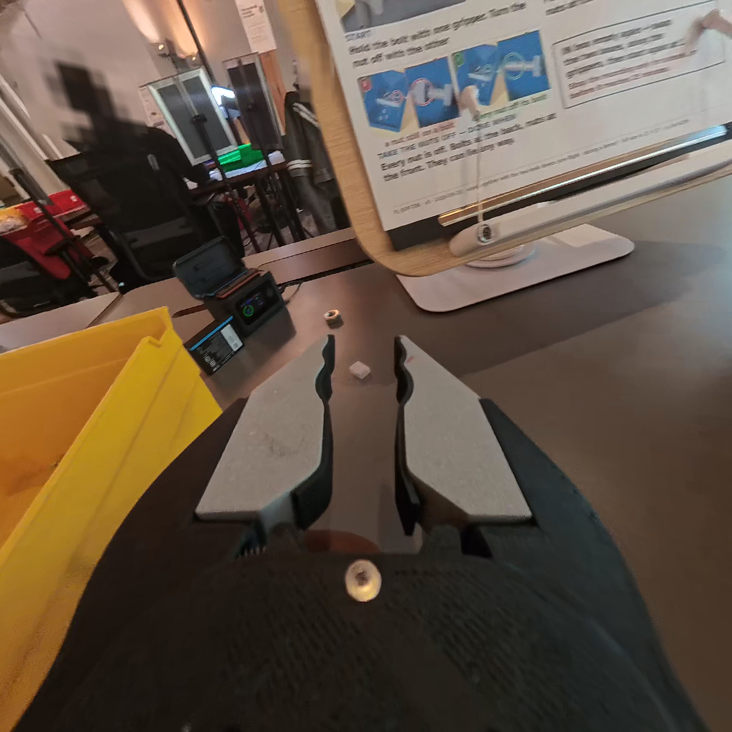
| the loose metal nut near (333,317) depth estimate | 329 millimetres. |
| nearest to cam (the small white block near (359,370)|the black battery near (215,348)) | The small white block. |
| camera depth of the charger case near (245,293) | 335 millimetres. |
| distance camera to the yellow bin near (91,396) | 230 millimetres. |
| direct distance the surface at (626,486)–the charger case near (245,293) | 349 millimetres. |
| measured depth of the surface at (274,291) | 368 millimetres. |
| the surface at (626,486) distance to camera | 158 millimetres. |
| camera distance difference the surface at (131,239) vs the surface at (363,340) | 1480 millimetres. |
